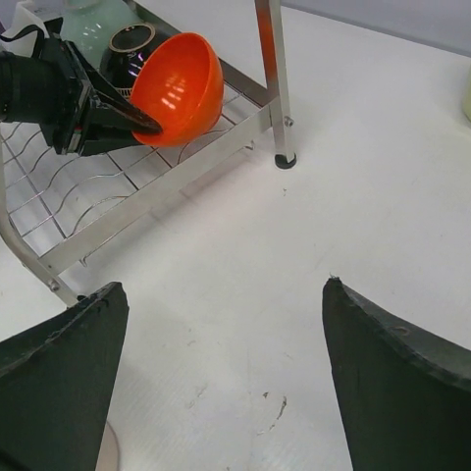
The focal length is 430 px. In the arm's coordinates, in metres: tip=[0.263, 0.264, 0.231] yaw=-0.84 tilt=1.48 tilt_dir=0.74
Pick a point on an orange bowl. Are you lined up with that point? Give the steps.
Orange bowl: at (179, 83)
Where the gripper would land if lowered straight down: (274, 419)
Offset right in the image ≈ -0.071 m
Offset up in the image ≈ 0.309 m
Image right, in the arm's axes = (cos(yaw), sin(yaw)) = (cos(-0.84), sin(-0.84)) = (0.667, -0.745)
Image up, in the arm's axes = (-sin(yaw), cos(yaw)) = (0.745, 0.667)
Move = offset right × image right + offset up × image up = -0.071 × (0.667, -0.745) + 0.309 × (0.745, 0.667) = (0.183, 0.259) m
Target = tip + move = (0.263, 0.264) + (0.183, 0.259) = (0.446, 0.523) m
Distance to move = √(0.183² + 0.259²) = 0.317 m
Lined up (within 0.02 m)? 0.317 ≥ 0.02, so no
